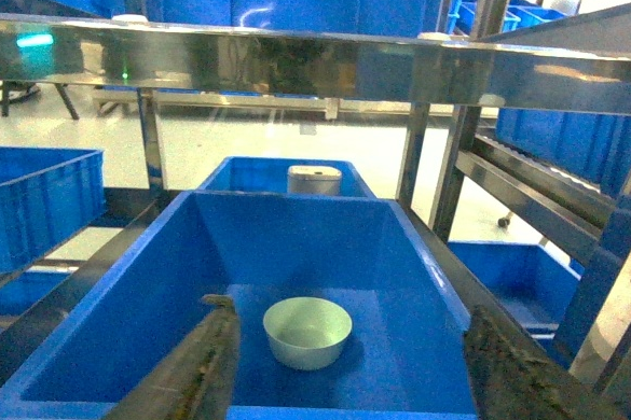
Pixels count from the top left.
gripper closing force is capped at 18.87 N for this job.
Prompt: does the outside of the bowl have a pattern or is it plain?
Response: it looks plain, with no pattern on it.

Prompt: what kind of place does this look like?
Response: it looks like an indoor work area with metal framing and a pale floor.

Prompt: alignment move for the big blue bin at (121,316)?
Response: 19.9 cm to the left and 22.3 cm down.

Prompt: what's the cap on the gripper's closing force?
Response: the closing force is capped at 18.87 N.

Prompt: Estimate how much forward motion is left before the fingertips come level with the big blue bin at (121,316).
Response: ~23.4 cm.

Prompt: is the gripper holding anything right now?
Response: no, the gripper doesn't seem to be holding anything.

